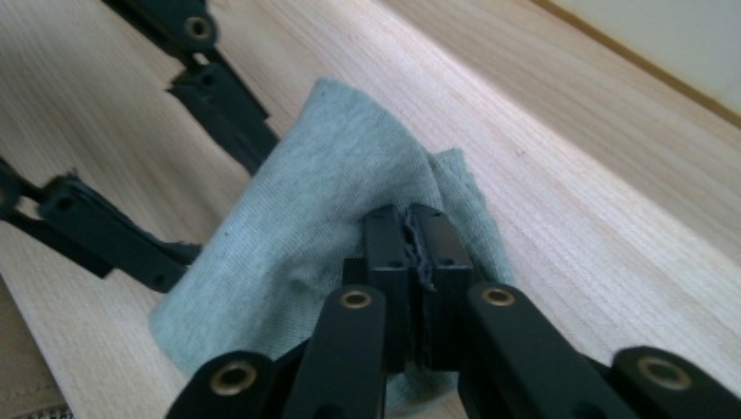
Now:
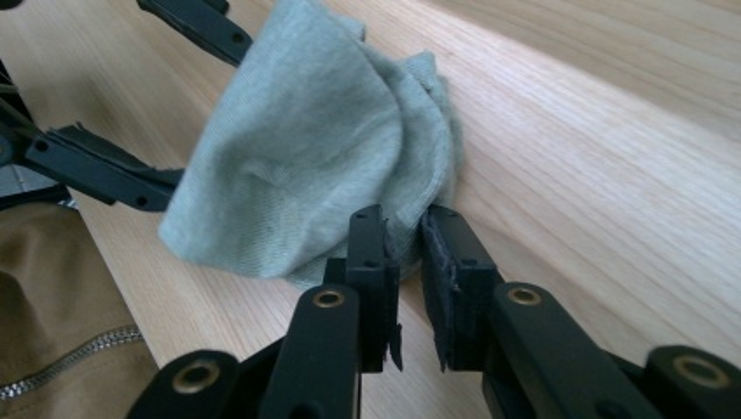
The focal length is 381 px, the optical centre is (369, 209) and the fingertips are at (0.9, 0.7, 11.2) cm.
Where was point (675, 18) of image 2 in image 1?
[734, 171]
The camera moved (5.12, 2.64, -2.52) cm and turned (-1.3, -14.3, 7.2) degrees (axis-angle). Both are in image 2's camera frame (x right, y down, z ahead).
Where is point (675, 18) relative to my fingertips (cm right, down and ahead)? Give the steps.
Same point in image 1: (734, 171)
Lens distortion: small
Corrected for the turn = (734, 171) rotated by (1.3, 14.3, -7.2) degrees = (970, 77)
Parallax in x = 970 - 675 = 295 px
Pixels from centre = 970 - 369 = 601 px
Depth = (focal length × move right - pixels from centre × move ahead) / parallax = (381 × 5.12 - 601 × (-2.52)) / 295 = (1950.72 - (-1514.52)) / 295 = 3465.24 / 295 = 11.7 cm
Right of the camera = (x - centre x) × depth / focal length = (675 - 369) × 11.7 / 381 = 9.4 cm
Down from the camera = (y - centre y) × depth / focal length = (18 - 209) × 11.7 / 381 = -5.9 cm
From the fingertips = (right, down, depth) - fingertips = (9.4, -5.9, 11.7) - (0.9, 0.7, 11.2) = (8.5, -6.6, 0.5) cm
If I closed now, would that point be between the fingertips? no
